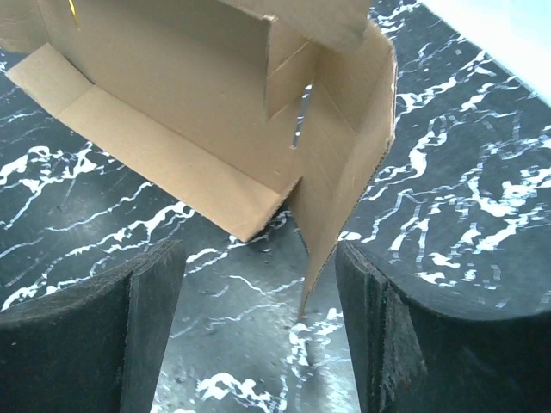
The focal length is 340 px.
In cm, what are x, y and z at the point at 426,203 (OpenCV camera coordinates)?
(14.2, -0.6, 31.8)

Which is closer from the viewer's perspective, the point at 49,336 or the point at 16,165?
the point at 49,336

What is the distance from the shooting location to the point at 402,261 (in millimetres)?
294

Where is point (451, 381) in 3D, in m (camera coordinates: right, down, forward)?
(0.032, 0.031, 0.061)

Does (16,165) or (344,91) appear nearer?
(344,91)

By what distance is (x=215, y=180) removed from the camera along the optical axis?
0.33 metres

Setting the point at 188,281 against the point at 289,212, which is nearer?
the point at 188,281

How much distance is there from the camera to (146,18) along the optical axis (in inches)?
10.04

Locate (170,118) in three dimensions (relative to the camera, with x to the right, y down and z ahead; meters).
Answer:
(-0.106, -0.091, 0.336)

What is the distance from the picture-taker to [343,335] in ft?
0.88

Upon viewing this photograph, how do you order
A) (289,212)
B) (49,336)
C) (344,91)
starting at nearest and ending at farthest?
(49,336), (344,91), (289,212)

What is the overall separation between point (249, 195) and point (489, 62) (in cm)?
33.0

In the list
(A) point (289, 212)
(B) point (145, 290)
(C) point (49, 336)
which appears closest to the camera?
(C) point (49, 336)

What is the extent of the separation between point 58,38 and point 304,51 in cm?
30.7

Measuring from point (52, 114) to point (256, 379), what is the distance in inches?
13.31

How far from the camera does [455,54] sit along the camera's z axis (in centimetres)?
40.2

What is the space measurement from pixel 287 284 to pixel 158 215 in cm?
13.4

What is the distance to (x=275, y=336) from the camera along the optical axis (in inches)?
10.54

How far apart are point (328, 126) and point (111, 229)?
0.706 ft

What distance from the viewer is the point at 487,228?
0.31 meters

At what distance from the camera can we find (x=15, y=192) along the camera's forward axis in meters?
0.32

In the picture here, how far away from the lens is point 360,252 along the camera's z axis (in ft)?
0.43

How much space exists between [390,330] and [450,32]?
18.00 inches
